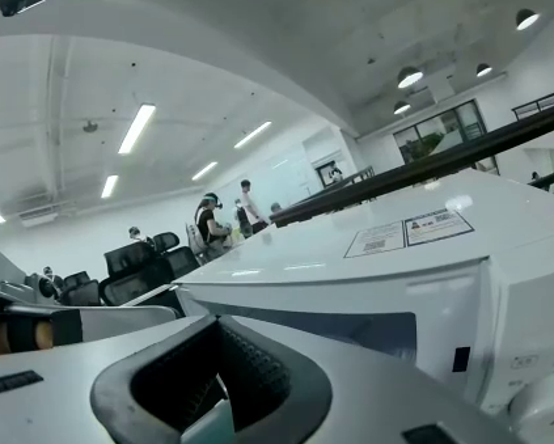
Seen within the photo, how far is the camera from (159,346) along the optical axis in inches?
2.42

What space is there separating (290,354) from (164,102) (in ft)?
14.026

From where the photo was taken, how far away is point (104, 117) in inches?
96.10

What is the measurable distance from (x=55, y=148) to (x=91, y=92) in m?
1.505

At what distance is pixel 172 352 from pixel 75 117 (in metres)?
4.325

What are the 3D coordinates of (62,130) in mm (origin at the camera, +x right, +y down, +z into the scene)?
(-3733, -1712, 2018)

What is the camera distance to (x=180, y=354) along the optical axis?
0.066m

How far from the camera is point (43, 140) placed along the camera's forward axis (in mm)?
1805

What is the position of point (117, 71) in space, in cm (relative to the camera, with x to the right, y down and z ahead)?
(-229.3, -238.3, 192.5)

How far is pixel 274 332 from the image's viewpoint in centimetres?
8.6

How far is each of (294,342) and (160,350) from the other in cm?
5.4

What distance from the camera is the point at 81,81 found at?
5.408 ft

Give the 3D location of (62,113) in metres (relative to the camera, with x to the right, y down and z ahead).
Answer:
(-3.406, -1.866, 1.773)

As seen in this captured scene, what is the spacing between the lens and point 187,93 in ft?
10.172

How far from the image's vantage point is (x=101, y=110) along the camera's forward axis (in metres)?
2.304

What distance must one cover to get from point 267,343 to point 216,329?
2.9 centimetres

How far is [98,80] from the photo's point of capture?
1838 mm

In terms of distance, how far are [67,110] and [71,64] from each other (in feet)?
2.958
